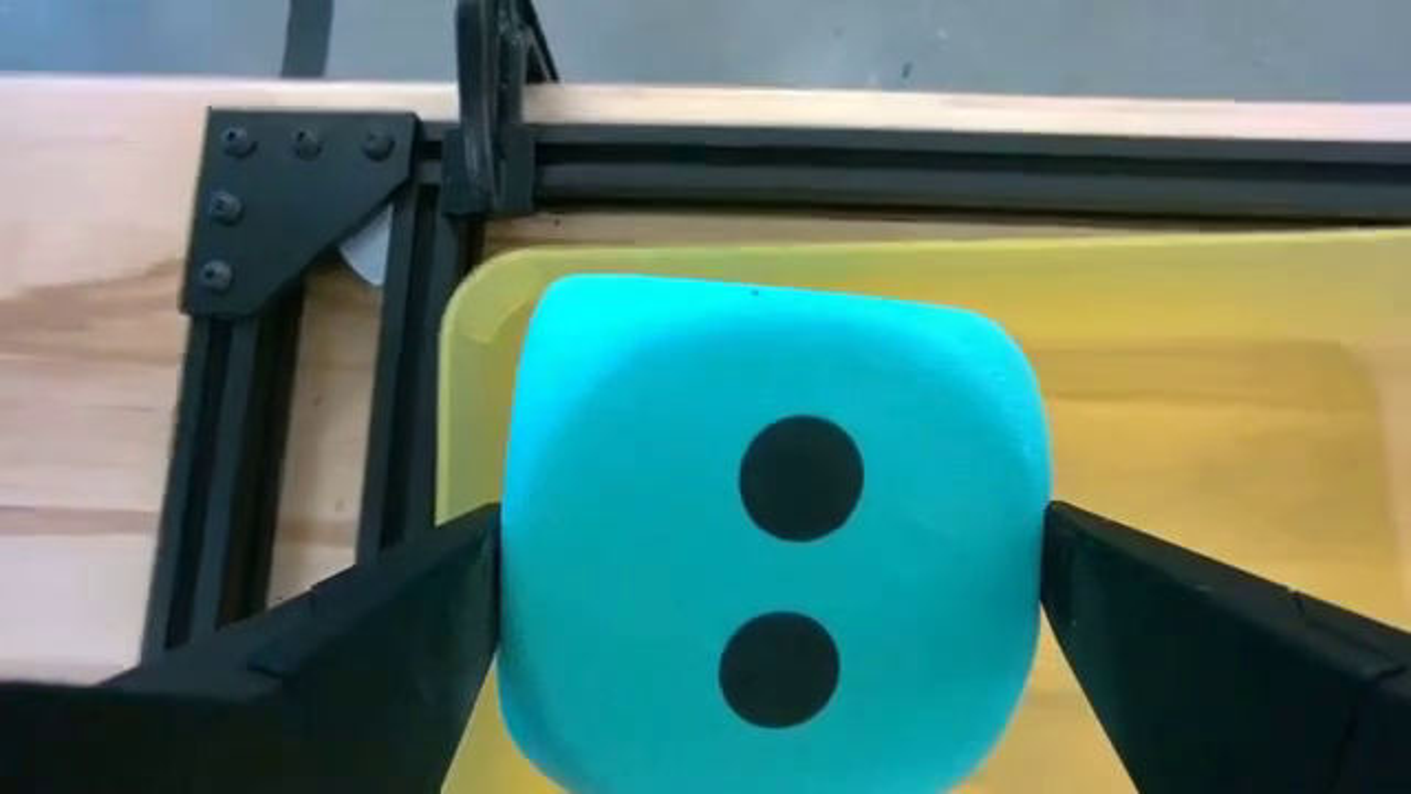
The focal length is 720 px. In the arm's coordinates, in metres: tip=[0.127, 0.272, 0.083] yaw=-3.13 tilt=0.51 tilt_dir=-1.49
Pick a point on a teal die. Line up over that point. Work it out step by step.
Teal die: pixel (770, 561)
Spot straight below the gripper: (777, 527)
Offset right in the picture ≈ -0.001 m
Offset up in the picture ≈ -0.005 m
Picture right, in the arm's axes = (cos(yaw), sin(yaw)) = (cos(-3.13), sin(-3.13)) = (-1.000, -0.012)
Picture up, in the arm's axes = (-sin(yaw), cos(yaw)) = (0.012, -1.000)
Move = offset right × picture right + offset up × picture up = -0.001 × (-1.000, -0.012) + (-0.005) × (0.012, -1.000) = (0.001, 0.005) m
New position = tip + move = (0.127, 0.272) + (0.001, 0.005) = (0.128, 0.277) m
Length of the move = √(0.001² + 0.005²) = 0.005 m
Lined up before the move (within 0.02 m)? 0.005 < 0.02, so yes
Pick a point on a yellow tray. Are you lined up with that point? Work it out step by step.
Yellow tray: pixel (1193, 331)
Spot straight below the gripper: (777, 527)
Offset right in the picture ≈ 0.124 m
Offset up in the picture ≈ 0.054 m
Picture right, in the arm's axes = (cos(yaw), sin(yaw)) = (cos(-3.13), sin(-3.13)) = (-1.000, -0.012)
Picture up, in the arm's axes = (-sin(yaw), cos(yaw)) = (0.012, -1.000)
Move = offset right × picture right + offset up × picture up = 0.124 × (-1.000, -0.012) + 0.054 × (0.012, -1.000) = (-0.123, -0.055) m
New position = tip + move = (0.127, 0.272) + (-0.123, -0.055) = (0.004, 0.217) m
Length of the move = √((-0.123)² + (-0.055)²) = 0.135 m
Lined up (within 0.02 m)? 0.135 ≥ 0.02, so no
